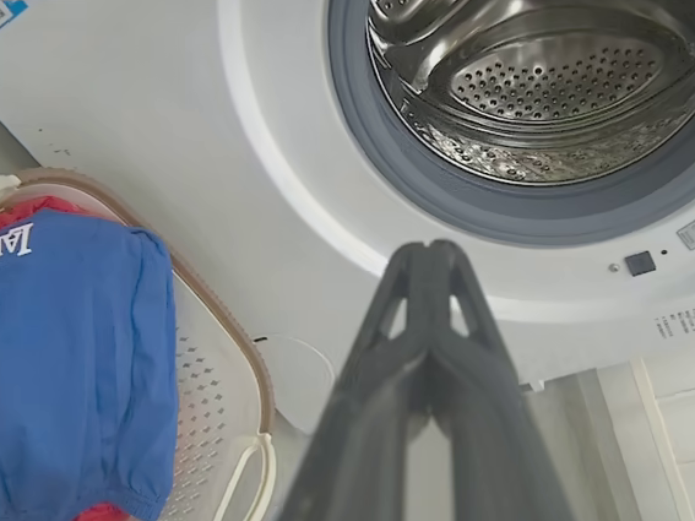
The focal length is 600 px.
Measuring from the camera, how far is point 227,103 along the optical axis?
19.70 inches

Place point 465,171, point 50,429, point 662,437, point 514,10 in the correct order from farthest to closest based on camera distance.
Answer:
1. point 662,437
2. point 514,10
3. point 465,171
4. point 50,429

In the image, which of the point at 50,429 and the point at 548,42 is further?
the point at 548,42

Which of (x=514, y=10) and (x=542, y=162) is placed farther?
(x=514, y=10)

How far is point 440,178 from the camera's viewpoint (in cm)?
53.0

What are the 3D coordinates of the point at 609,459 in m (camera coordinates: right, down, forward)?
(0.833, 0.638, 1.848)

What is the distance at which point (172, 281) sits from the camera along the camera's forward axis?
514 mm

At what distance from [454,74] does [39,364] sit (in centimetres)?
64.5

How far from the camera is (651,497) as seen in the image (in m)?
1.862

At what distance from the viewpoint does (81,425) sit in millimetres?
469

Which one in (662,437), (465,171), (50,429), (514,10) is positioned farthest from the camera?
(662,437)

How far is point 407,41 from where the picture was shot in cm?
83.6

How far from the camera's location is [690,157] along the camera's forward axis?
44.9 centimetres

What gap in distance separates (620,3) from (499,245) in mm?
431

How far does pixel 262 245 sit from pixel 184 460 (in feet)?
0.671

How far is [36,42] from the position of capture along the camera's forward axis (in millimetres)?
515

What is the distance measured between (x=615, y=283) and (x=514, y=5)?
0.435 metres

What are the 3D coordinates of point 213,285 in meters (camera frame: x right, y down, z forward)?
(-0.133, 0.024, 0.640)

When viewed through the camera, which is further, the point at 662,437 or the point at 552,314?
the point at 662,437

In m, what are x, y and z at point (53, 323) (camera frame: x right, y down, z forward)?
(-0.204, 0.043, 0.456)

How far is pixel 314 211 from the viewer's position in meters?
0.557

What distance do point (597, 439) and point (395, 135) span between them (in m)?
1.638

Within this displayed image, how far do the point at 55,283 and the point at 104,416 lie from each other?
0.113 meters
